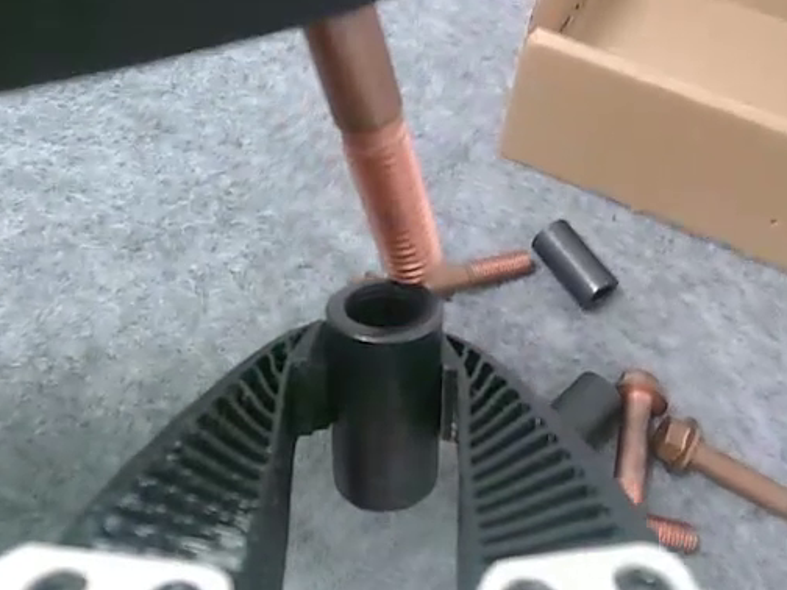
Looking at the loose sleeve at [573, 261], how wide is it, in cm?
Something like 1.8 centimetres.

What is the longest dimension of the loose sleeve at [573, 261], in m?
Roughly 0.036 metres at its longest.

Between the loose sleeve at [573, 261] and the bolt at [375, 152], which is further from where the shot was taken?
The more distant is the loose sleeve.

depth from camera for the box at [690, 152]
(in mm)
Around 268 millimetres.

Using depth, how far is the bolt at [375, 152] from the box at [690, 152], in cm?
Around 18.7 centimetres, point to point.

